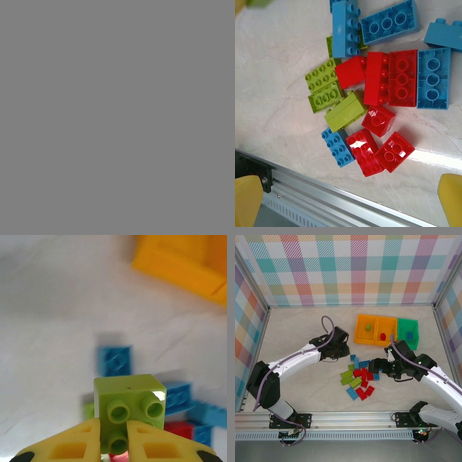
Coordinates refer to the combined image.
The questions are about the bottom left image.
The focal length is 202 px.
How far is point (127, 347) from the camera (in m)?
0.20
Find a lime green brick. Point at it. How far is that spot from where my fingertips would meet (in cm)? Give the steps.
Where the fingertips would meet: at (114, 430), depth ≈ 9.3 cm
Lime green brick: at (129, 400), depth ≈ 8.8 cm
Ahead = object depth - fingertip depth = 8.8 - 9.3 = -0.5 cm
Right of the fingertips ≈ 0.6 cm
Down from the fingertips ≈ -1.5 cm
Distance = √(ahead² + right² + down²) = √((-0.5)² + 0.6² + (-1.5)²) = 1.7 cm
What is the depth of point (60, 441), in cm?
7.0
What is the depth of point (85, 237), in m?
0.21
